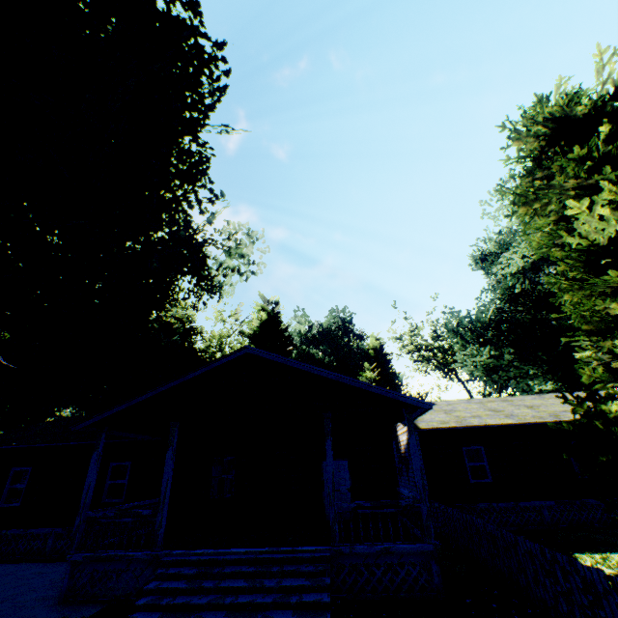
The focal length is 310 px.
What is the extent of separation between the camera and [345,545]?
27.0ft

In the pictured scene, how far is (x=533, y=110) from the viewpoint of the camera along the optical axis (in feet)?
29.2

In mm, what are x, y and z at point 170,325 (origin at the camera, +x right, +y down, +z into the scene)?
(-16312, 1989, 36375)

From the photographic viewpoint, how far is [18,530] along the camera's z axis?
1357 centimetres

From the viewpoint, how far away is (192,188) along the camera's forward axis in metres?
16.8

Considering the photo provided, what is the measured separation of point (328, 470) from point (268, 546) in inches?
111

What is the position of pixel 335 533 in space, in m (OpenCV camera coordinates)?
(0.72, 6.05, 8.33)

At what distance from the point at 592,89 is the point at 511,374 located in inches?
1175

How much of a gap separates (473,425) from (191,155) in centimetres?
2073

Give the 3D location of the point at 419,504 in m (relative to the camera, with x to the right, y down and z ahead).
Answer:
(3.28, 5.80, 9.17)

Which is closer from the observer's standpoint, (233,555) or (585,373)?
(585,373)

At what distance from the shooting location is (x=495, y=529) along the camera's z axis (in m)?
8.52

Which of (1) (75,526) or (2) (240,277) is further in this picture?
(2) (240,277)

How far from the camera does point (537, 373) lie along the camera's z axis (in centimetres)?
3144

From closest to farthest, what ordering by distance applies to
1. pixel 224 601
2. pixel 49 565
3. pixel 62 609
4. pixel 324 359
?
1. pixel 224 601
2. pixel 62 609
3. pixel 49 565
4. pixel 324 359

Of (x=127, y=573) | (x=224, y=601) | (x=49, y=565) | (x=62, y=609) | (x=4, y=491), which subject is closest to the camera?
(x=224, y=601)

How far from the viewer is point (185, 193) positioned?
17219 mm

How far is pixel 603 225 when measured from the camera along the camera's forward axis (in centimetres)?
666

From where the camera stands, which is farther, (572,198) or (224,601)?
(572,198)

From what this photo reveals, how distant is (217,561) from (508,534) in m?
7.65

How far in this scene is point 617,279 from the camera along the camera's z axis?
6.62 metres

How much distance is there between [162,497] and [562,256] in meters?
13.1

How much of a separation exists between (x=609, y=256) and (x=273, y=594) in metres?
11.1
